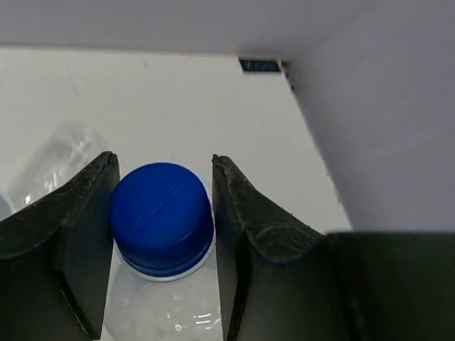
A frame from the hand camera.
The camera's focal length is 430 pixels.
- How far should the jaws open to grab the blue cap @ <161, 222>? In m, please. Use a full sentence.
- Measured across, the blue cap @ <161, 222> comes to 0.029 m.
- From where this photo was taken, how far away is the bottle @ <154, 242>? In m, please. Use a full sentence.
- From the viewpoint of this photo, the bottle @ <154, 242> is 0.118 m away.
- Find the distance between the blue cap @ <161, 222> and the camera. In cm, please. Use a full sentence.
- In this image, the depth of the blue cap @ <161, 222> is roughly 12.1 cm.
